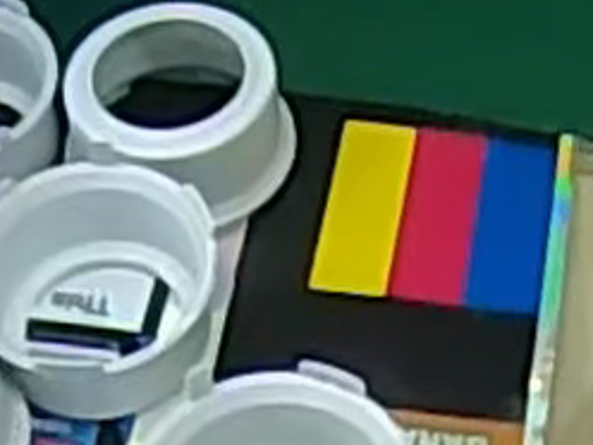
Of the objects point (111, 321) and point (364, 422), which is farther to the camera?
point (111, 321)

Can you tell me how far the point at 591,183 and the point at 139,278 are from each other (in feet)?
0.35

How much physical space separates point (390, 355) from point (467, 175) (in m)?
0.06

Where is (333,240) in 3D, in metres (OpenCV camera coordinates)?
(0.008, 0.004, 0.414)

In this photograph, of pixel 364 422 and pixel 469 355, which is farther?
pixel 469 355

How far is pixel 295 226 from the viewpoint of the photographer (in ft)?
1.36

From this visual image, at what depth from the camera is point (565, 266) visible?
15.98 inches

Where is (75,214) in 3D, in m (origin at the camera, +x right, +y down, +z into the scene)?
(-0.051, -0.002, 0.411)

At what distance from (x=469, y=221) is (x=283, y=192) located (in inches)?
1.71

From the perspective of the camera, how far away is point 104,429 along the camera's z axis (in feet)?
1.27

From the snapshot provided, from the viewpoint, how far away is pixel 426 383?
0.39 metres

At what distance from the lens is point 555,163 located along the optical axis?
1.402ft

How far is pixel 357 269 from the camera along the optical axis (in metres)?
0.41

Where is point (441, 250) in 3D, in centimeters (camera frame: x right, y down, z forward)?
(3.3, 0.6, 41.1)

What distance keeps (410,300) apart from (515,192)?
0.04 metres

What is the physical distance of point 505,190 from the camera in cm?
42.2

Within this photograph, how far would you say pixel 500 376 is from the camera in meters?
0.39

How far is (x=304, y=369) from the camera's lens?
358 mm

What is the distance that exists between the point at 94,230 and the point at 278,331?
0.166 ft

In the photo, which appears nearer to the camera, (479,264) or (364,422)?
(364,422)

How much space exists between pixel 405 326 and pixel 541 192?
51 mm
